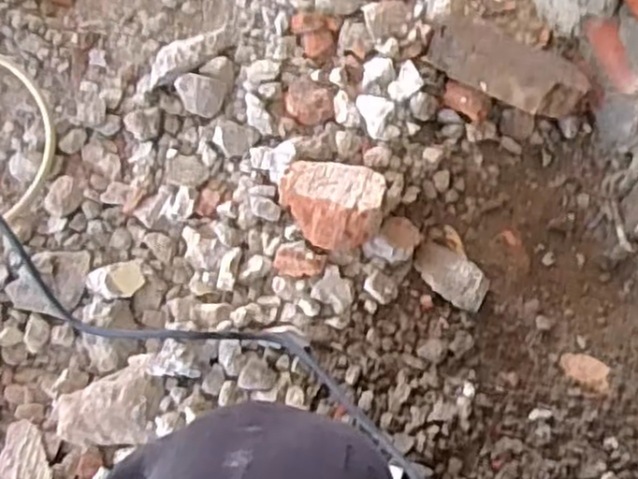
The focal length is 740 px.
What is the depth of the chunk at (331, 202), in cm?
67.0
